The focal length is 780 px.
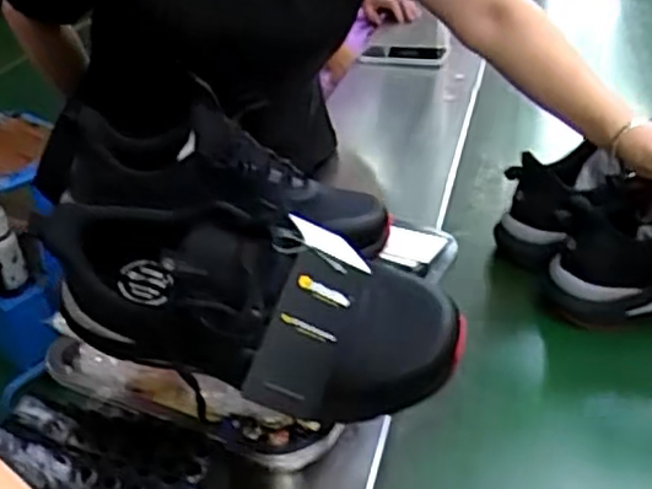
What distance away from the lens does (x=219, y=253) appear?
0.514m

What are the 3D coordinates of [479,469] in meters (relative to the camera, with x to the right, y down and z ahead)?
(0.124, 0.183, 0.640)

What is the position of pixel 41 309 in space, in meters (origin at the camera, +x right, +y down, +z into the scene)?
(-0.581, 0.132, 1.594)

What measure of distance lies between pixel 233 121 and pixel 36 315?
1.064 metres

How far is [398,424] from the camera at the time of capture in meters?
0.642

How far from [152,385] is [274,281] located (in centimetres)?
17.9

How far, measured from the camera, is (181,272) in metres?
0.501

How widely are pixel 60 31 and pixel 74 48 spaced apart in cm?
2.6

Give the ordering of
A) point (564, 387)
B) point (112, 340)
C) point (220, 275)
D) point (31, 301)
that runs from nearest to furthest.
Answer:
1. point (220, 275)
2. point (112, 340)
3. point (564, 387)
4. point (31, 301)

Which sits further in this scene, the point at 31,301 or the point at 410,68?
the point at 31,301

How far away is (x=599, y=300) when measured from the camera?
30.78 inches

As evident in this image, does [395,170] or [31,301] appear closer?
[395,170]

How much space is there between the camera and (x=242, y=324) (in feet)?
1.634

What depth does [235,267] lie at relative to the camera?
1.682 ft

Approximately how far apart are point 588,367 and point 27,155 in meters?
1.277

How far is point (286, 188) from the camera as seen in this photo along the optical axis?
67.9 centimetres

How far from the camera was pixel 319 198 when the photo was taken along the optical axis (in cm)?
69.9

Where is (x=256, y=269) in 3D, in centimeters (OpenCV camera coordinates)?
(-4.6, 1.7, 51.5)

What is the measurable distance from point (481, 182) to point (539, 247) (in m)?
0.201

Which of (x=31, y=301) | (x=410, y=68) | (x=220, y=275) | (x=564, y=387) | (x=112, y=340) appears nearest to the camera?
(x=220, y=275)

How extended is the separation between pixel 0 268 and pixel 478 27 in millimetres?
1115

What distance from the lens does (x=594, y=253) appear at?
0.766m
